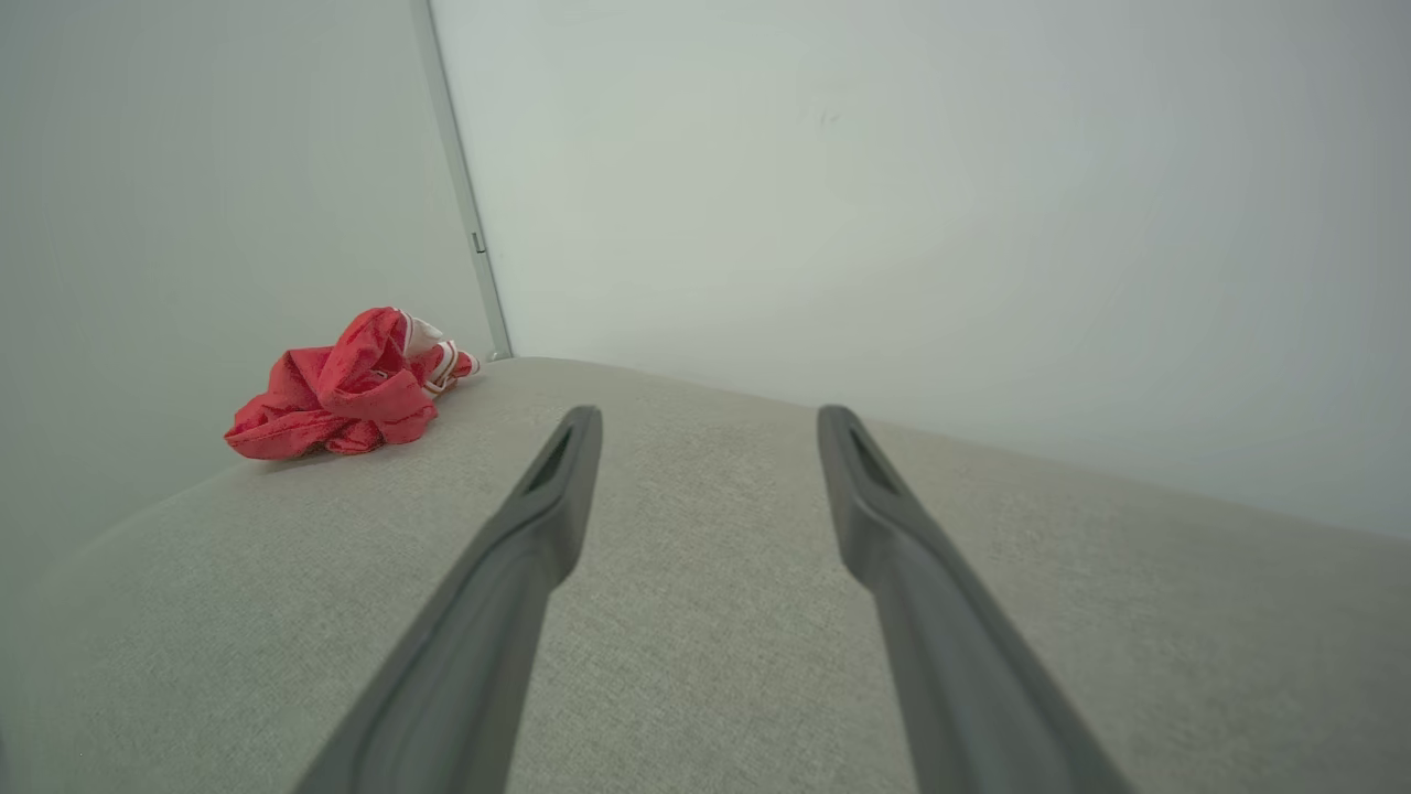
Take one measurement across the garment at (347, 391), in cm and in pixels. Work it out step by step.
Real size ≈ 9.2 cm
Endpoints: (325, 348), (376, 447)
Size in pixels = √((376 - 325)² + (447 - 348)²) = 111 px
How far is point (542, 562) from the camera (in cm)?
7.7
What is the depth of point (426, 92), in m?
0.823
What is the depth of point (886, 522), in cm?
7.7
